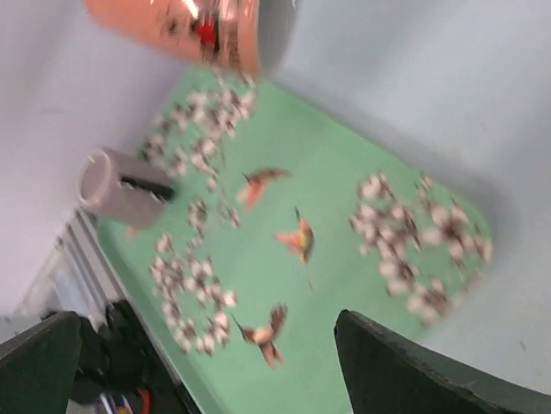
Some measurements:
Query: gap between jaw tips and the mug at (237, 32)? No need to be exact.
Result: 11 centimeters
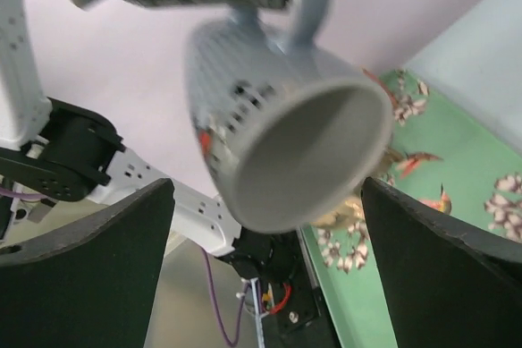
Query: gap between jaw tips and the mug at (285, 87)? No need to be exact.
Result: 6 centimeters
